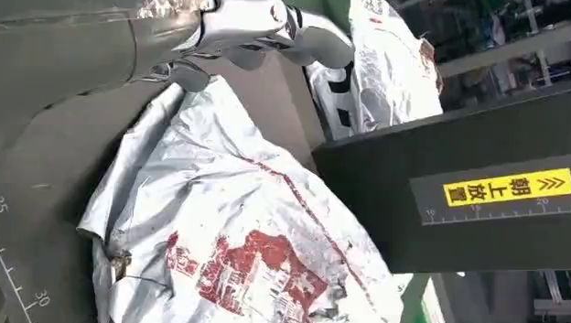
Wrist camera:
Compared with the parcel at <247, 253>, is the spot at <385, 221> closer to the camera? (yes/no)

no

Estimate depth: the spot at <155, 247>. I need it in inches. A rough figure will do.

roughly 7 in

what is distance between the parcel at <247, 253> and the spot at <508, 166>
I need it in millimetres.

roughly 224 mm

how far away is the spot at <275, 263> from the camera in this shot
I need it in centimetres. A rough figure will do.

roughly 26 cm

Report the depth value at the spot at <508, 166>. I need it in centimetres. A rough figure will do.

roughly 32 cm

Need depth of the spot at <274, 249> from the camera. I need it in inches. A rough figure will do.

roughly 10 in

